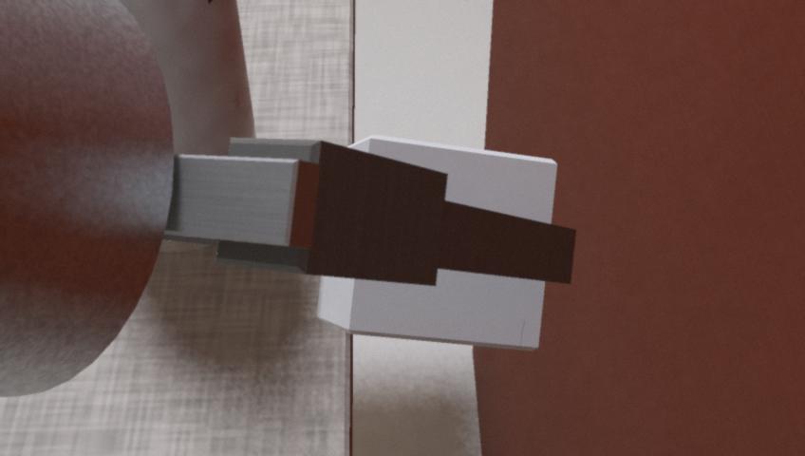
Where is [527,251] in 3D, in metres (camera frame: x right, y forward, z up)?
(0.028, 0.239, -0.005)

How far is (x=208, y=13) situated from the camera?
0.41m

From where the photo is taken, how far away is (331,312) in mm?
285

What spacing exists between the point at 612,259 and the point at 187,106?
19.0 centimetres

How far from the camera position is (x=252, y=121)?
1.563 ft

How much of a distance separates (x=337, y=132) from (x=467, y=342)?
11.37 inches

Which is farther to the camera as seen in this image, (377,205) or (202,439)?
(202,439)

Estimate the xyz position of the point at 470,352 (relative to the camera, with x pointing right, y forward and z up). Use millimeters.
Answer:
(82, 1298, -152)

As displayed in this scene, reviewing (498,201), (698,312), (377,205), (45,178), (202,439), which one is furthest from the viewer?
(202,439)

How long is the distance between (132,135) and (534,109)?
1.811 feet

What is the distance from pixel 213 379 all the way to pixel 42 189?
0.30 meters

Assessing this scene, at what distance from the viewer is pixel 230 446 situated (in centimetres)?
41.3

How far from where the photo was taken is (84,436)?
41.7cm

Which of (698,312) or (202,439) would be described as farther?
(202,439)

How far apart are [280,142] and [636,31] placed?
0.896ft

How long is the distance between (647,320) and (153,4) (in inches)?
8.55

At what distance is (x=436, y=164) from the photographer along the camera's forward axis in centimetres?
26.5

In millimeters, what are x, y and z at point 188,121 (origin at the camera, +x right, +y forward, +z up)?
(-87, 435, 44)

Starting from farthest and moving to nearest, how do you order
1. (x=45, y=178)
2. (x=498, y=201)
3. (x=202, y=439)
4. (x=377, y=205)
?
(x=202, y=439)
(x=498, y=201)
(x=377, y=205)
(x=45, y=178)

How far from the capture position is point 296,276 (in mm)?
474

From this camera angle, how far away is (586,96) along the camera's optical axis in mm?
509

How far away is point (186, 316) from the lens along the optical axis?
0.46 m

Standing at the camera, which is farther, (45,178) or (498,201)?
(498,201)
